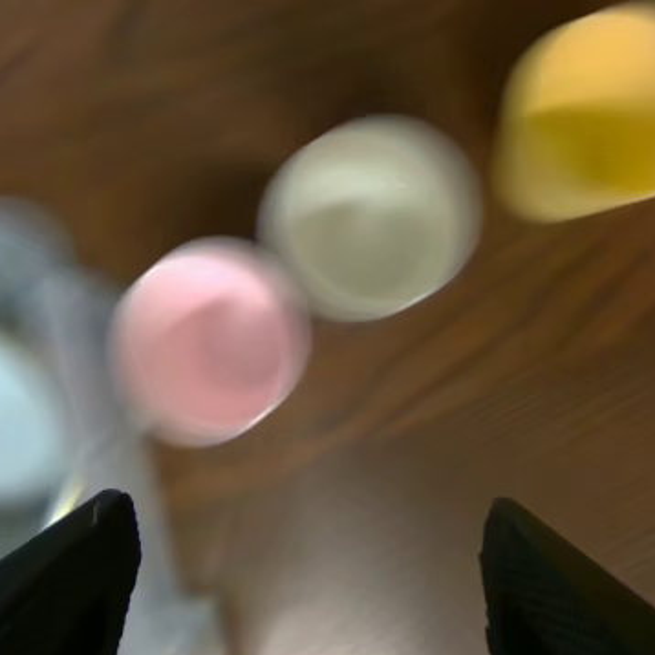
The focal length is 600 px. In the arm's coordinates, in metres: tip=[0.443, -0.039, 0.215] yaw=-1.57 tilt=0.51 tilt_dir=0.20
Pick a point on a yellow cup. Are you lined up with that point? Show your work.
Yellow cup: at (626, 103)
Spot straight below the gripper: (350, 422)
Gap right in the picture ~ 0.119 m
Gap up in the picture ~ 0.140 m
Picture right, in the arm's axes = (cos(yaw), sin(yaw)) = (cos(-1.57), sin(-1.57)) = (0.001, -1.000)
Picture up, in the arm's axes = (-sin(yaw), cos(yaw)) = (1.000, 0.001)
Move = gap right * picture right + gap up * picture up = 0.119 * (0.001, -1.000) + 0.140 * (1.000, 0.001) = (0.140, -0.119) m
Target = tip + move = (0.443, -0.039) + (0.140, -0.119) = (0.583, -0.158) m
Length of the move = sqrt(0.140**2 + (-0.119)**2) = 0.184 m
Lined up (within 0.02 m)? 0.184 >= 0.02, so no
